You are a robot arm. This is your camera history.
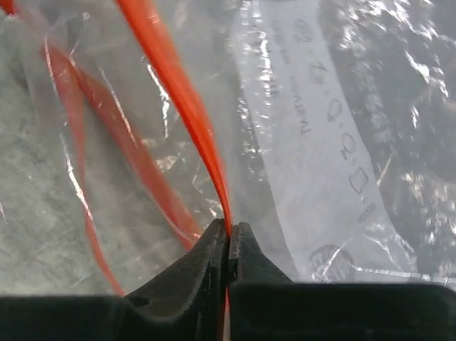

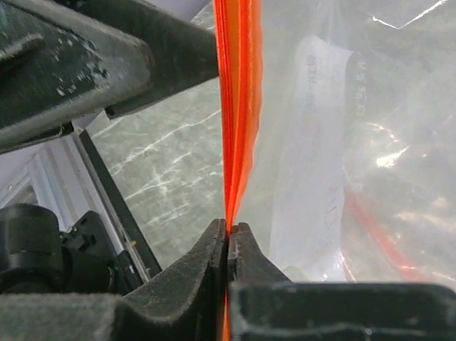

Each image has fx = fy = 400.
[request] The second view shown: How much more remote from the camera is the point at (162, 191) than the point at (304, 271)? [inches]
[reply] Roughly 5.5 inches.
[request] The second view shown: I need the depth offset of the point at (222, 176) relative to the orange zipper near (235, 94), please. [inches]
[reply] Around 11.9 inches deeper.
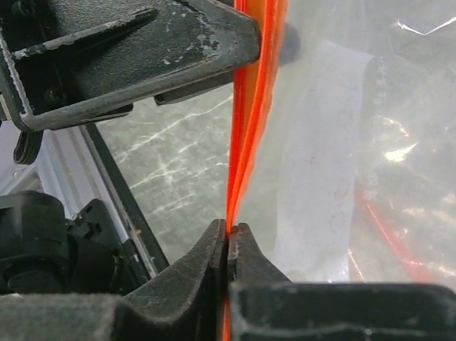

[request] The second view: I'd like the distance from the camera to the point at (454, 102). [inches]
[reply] Looks like 12.6 inches.
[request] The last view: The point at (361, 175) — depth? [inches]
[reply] I'd say 13.1 inches.
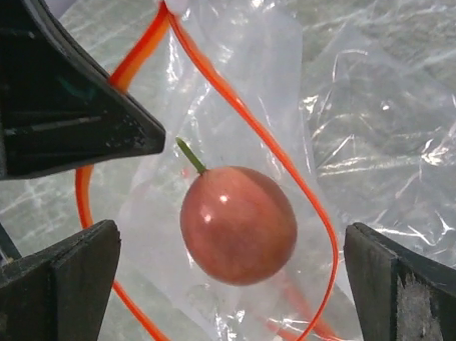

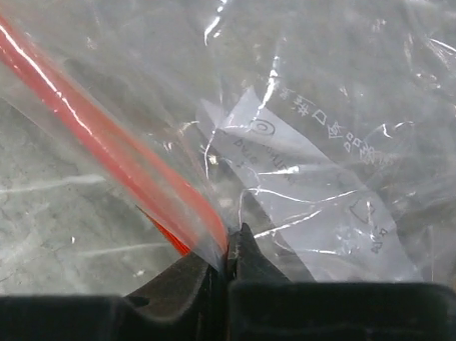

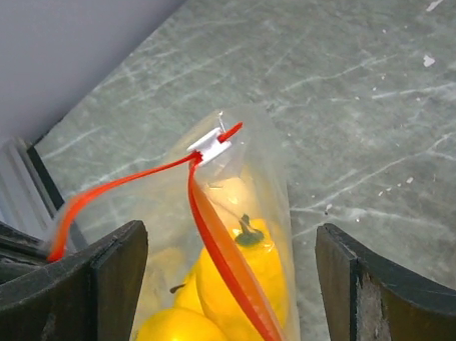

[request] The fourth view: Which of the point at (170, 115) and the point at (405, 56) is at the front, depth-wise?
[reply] The point at (405, 56), I think.
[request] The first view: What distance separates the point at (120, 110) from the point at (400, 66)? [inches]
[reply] Just about 6.5 inches.
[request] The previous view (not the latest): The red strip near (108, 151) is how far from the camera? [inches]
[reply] The red strip near (108, 151) sits about 6.4 inches away.
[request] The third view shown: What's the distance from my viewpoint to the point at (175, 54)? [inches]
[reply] The camera is 5.2 inches from the point at (175, 54).
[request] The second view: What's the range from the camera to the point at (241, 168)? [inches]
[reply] 5.3 inches.
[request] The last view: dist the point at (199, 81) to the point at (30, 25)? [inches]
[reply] About 8.8 inches, straight-line.
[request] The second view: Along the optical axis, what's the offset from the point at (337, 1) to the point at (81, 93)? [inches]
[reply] My estimate is -11.4 inches.
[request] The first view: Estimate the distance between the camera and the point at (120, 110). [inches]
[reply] 7.8 inches, roughly.
